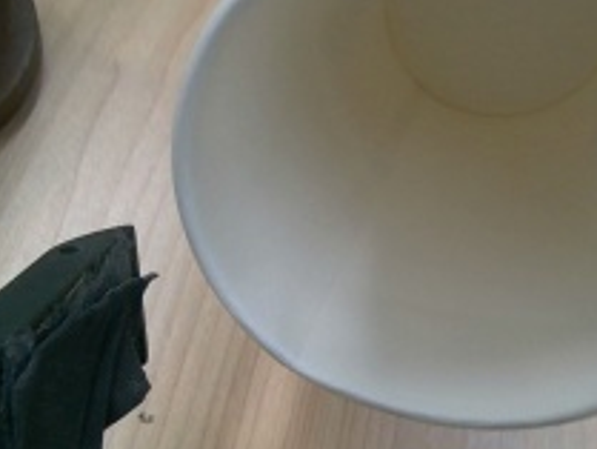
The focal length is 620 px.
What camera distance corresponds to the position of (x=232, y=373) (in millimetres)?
179

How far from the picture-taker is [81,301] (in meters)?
0.079

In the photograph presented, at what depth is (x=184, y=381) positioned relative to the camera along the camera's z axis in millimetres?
175

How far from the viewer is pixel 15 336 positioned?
2.68 inches

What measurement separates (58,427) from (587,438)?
172 mm

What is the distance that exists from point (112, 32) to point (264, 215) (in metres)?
0.173

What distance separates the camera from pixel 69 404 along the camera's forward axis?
7.7 centimetres

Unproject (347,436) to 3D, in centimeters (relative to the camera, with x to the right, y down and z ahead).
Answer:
(1.4, 6.1, 17.6)

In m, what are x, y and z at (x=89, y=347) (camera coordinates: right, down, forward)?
(-0.027, 0.016, 0.081)

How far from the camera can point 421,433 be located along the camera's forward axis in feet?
0.591

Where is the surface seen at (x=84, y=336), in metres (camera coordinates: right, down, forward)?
(-0.027, 0.014, 0.079)

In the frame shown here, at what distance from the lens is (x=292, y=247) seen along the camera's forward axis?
0.281 ft

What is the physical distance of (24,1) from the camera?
21.6cm

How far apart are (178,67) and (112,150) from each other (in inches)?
1.67

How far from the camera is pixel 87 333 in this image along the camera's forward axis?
0.080 m

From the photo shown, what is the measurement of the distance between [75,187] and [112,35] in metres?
0.064

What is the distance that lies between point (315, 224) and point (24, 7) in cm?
17.2
